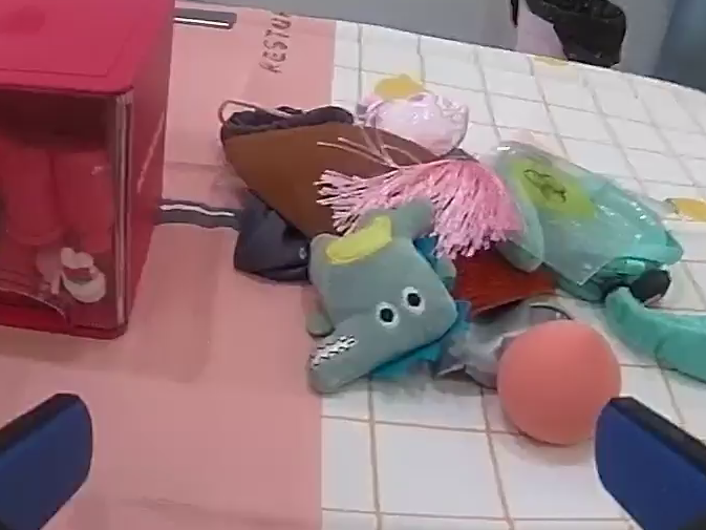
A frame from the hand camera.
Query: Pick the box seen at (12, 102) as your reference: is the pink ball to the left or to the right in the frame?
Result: right
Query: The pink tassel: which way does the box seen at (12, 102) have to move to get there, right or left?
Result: right
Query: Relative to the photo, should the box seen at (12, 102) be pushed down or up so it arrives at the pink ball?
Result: down
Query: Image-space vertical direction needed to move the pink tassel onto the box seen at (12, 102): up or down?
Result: up
